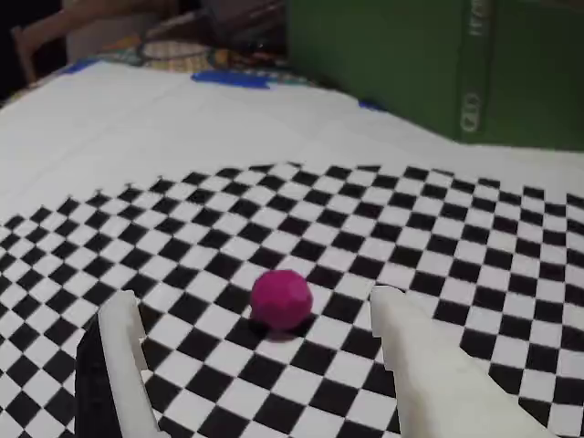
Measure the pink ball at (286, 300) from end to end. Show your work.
Physical size: about 3.2 cm
Edges: (251, 300), (312, 300)
Apparent size = 312 - 251 = 61 px
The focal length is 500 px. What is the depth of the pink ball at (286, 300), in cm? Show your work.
Depth = focal length * physical size / apparent size = 500 * 3.2 / 61 = 26.2 cm
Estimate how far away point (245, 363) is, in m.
0.248
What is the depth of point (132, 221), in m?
0.345
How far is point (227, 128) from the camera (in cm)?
47.1
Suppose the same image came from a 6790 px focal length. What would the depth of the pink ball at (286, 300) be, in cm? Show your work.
Depth = focal length * physical size / apparent size = 6790 * 3.2 / 61 = 356.2 cm
